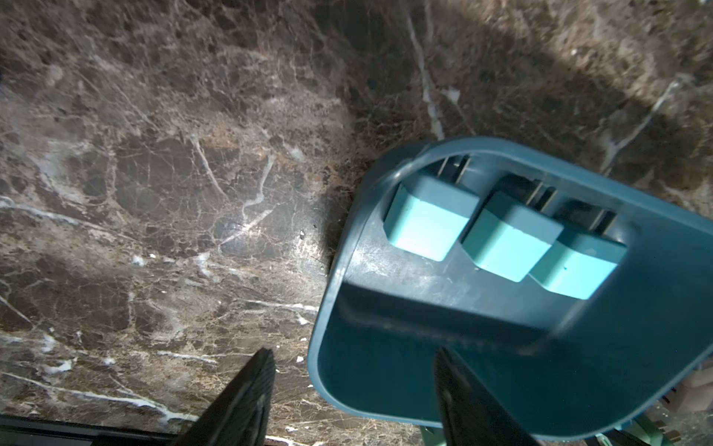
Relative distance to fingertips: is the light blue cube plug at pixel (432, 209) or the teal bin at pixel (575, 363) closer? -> The light blue cube plug.
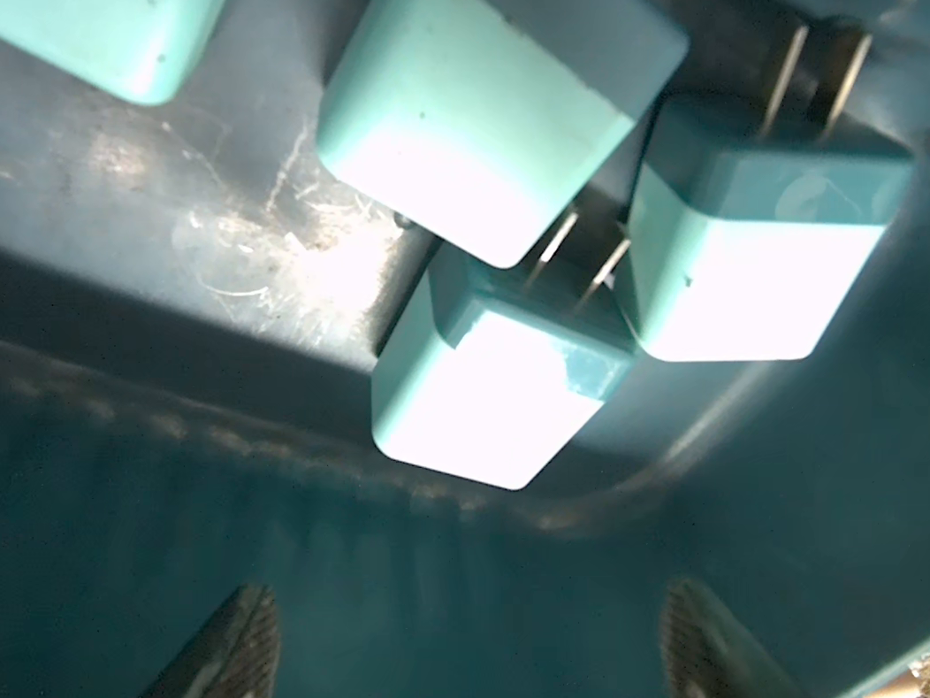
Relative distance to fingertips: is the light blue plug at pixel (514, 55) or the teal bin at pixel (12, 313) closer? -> The light blue plug.
